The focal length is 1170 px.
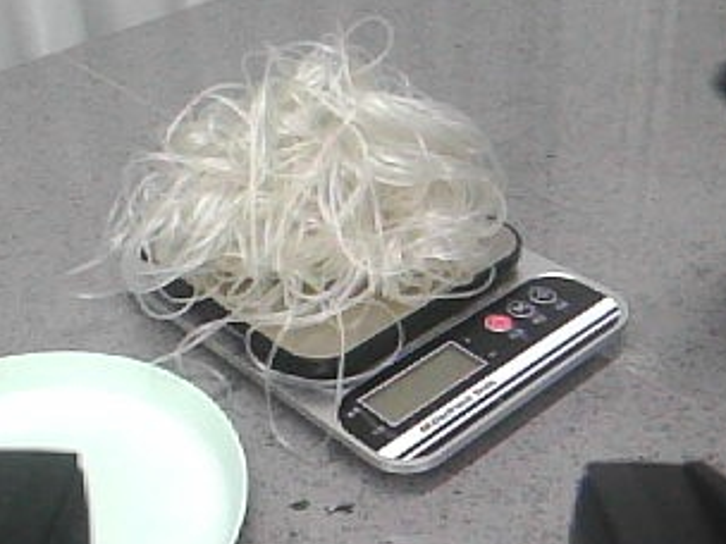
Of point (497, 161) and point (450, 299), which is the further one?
point (497, 161)

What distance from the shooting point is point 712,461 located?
45.8cm

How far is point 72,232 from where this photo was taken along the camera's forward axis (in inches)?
24.75

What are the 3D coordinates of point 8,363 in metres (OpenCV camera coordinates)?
(-0.152, 0.039, 0.499)

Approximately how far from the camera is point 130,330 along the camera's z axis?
550 mm

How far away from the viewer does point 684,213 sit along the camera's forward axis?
61.1 cm

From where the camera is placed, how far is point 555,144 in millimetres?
683

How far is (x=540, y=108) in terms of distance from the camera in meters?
0.723

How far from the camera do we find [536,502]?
0.445 meters

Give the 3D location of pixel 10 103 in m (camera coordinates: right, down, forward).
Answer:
(-0.235, -0.112, 0.776)

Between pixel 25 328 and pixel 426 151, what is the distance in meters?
0.214

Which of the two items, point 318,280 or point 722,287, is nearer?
point 318,280

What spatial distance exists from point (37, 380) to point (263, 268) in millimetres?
108

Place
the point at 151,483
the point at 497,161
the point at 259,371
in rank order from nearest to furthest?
the point at 151,483 < the point at 259,371 < the point at 497,161

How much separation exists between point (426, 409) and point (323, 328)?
5.7cm

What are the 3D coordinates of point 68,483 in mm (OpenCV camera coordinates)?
(-26, 19, 105)

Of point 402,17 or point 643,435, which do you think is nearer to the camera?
point 643,435

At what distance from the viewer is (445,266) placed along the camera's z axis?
0.502m

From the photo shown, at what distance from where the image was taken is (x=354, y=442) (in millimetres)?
445

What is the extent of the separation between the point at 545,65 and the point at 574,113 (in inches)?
2.94

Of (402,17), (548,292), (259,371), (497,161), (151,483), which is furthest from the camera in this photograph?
(402,17)

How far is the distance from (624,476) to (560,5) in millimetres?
794

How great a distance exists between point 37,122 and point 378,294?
1.138 ft
